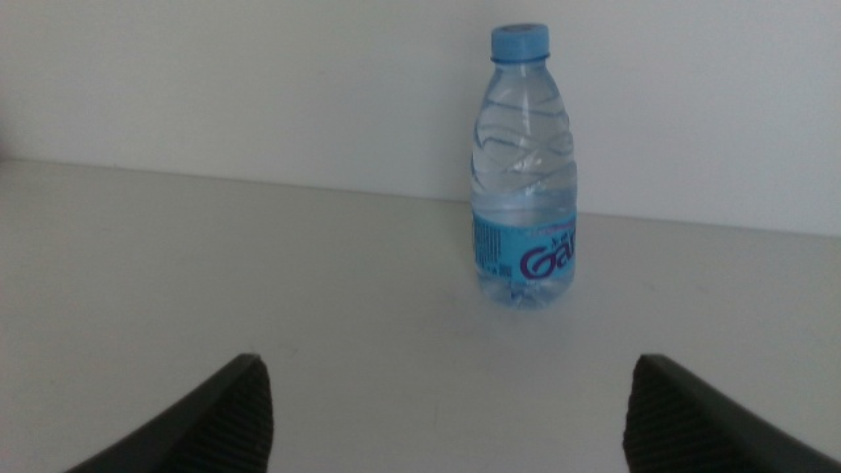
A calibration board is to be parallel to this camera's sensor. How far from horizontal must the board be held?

64°

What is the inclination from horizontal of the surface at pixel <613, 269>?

0°

